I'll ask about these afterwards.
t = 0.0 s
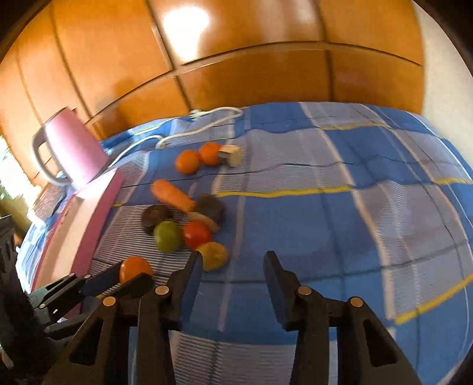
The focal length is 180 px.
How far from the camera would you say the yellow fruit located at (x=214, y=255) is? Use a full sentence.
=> The distance between the lens and the yellow fruit located at (x=214, y=255) is 15 centimeters.
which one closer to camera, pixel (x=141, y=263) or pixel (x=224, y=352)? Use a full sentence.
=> From the camera's viewpoint, the closer of pixel (x=141, y=263) and pixel (x=224, y=352) is pixel (x=224, y=352).
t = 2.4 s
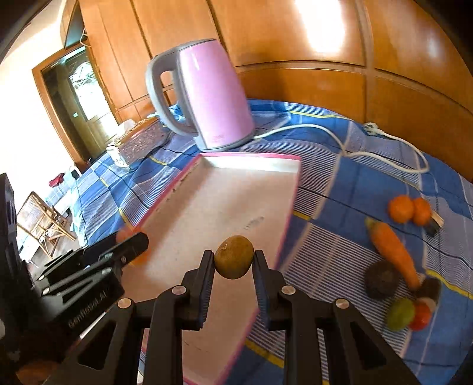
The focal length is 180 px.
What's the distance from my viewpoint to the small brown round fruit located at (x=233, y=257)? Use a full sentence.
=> The z-distance from the camera to the small brown round fruit located at (x=233, y=257) is 10 centimeters.
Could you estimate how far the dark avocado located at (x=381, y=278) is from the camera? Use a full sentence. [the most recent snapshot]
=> The camera sees the dark avocado located at (x=381, y=278) at a depth of 12 centimeters.
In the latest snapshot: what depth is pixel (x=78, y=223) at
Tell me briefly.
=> The camera is separated from pixel (x=78, y=223) by 35 centimeters.
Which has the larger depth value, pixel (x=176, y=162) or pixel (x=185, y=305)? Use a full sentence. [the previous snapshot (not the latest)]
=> As for pixel (x=176, y=162) and pixel (x=185, y=305), the farther away is pixel (x=176, y=162).
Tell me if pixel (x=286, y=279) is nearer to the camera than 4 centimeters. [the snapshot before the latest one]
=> No.
